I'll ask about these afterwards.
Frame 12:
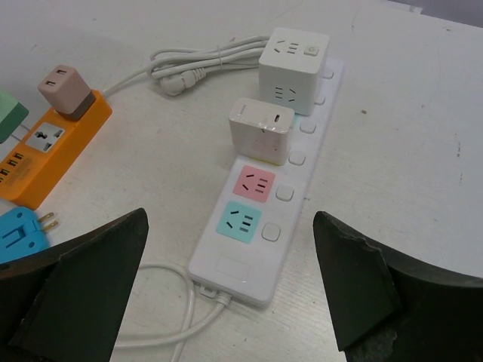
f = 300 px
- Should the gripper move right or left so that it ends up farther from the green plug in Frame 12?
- right
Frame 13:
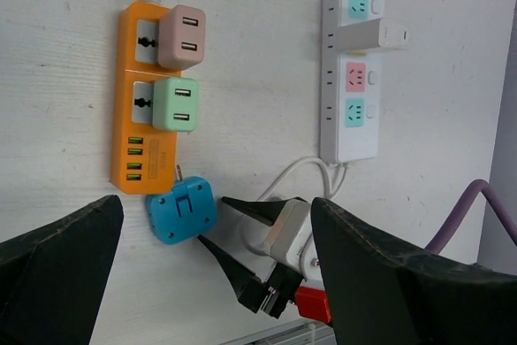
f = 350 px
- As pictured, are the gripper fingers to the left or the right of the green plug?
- right
